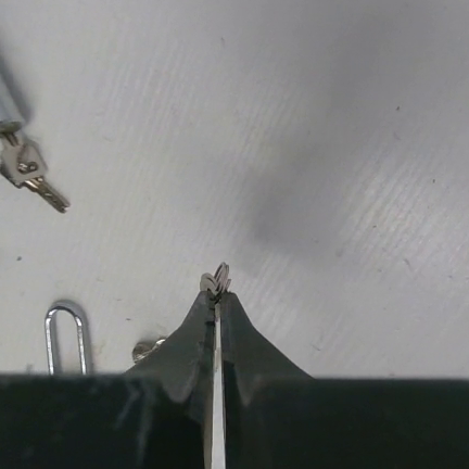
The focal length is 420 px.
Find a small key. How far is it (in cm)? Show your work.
Position in the image: (22, 166)
Opposite edges: (2, 143), (66, 207)
Apparent size = sqrt((66 - 2)**2 + (207 - 143)**2) = 91 px
Physical size ~ 4.1 cm
Distance from the camera = focal length * physical size / apparent size = 420 * 4.1 / 91 = 18.9 cm
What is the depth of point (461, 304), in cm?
18.6
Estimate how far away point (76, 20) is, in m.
0.18
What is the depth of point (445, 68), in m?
0.16
